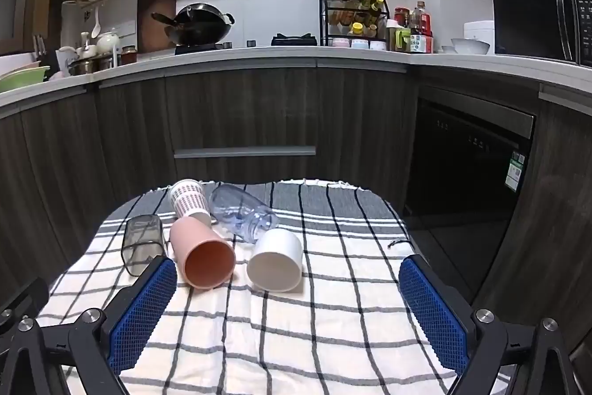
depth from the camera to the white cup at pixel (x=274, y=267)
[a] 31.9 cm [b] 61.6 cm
a
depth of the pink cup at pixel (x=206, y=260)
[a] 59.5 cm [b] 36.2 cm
b
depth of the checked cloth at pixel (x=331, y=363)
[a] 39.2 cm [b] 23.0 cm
b
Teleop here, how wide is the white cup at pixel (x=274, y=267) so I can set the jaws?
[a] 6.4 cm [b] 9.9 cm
a
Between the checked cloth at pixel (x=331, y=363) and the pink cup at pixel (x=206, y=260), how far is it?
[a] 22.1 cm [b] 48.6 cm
a
